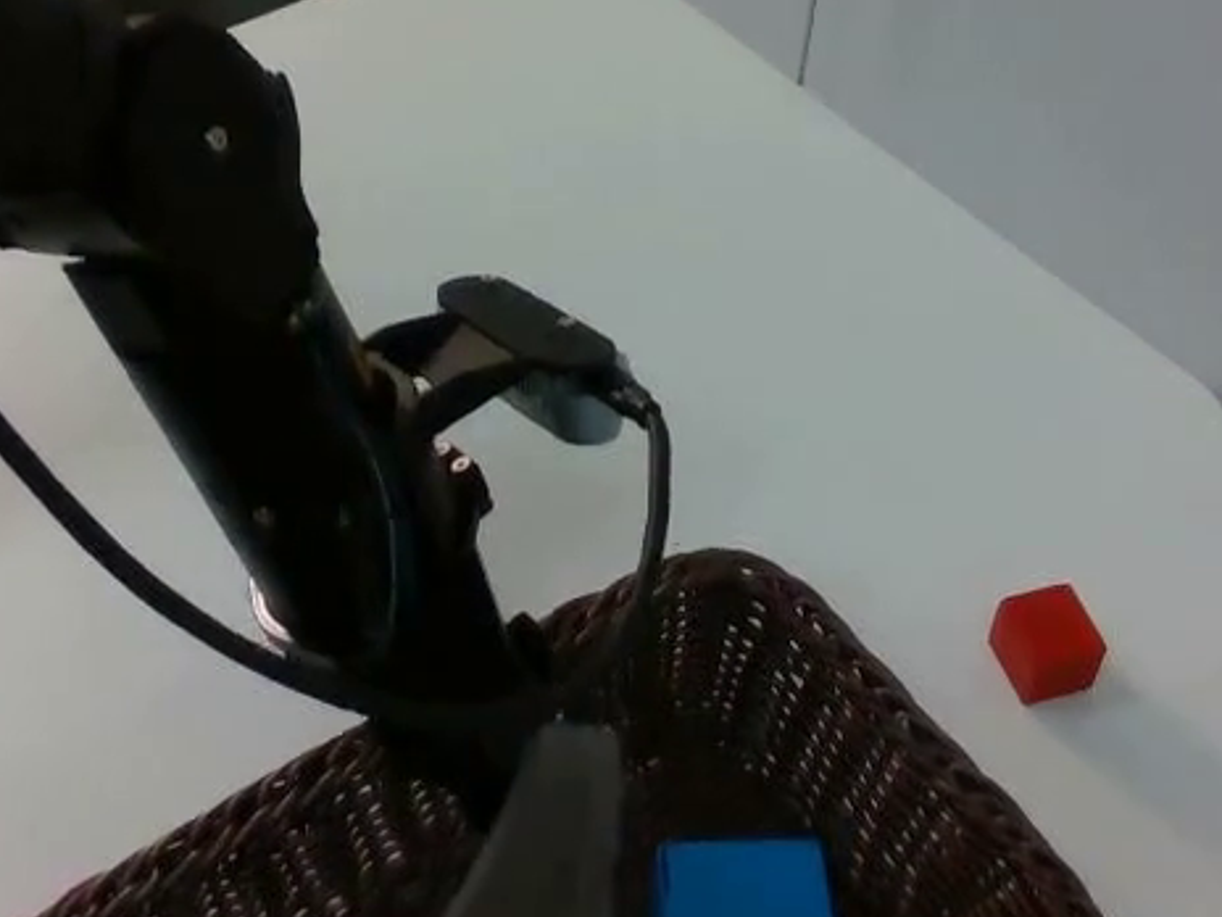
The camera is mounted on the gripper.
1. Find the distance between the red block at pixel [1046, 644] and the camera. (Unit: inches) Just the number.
22.7
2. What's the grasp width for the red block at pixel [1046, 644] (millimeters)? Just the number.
36
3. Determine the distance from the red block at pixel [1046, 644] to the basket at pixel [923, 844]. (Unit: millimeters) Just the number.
103
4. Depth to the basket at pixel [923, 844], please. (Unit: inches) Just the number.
20.1
